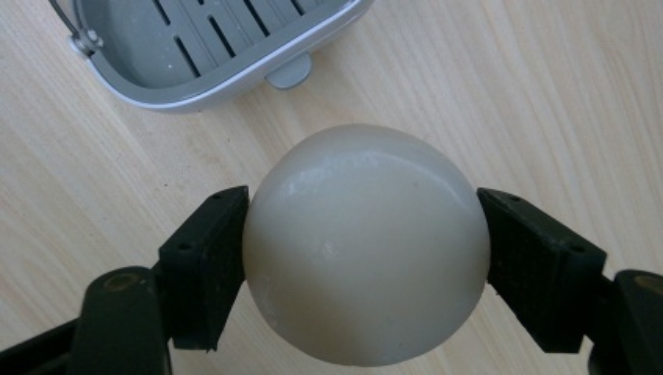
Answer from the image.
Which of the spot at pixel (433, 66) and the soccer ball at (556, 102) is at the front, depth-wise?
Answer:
no soccer ball in this image
Give the depth of the spot at pixel (135, 124) relative to the camera. Report lengths in cm. Round it.
Answer:
18 cm
Depth to the smooth grey plastic slotted tray at (227, 46), please. Report lengths in cm. Round it.
Answer:
15 cm
What's the depth to the spot at pixel (474, 174) in cm? Round it.
Answer:
21 cm
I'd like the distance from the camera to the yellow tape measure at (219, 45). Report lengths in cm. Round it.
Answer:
not in the image
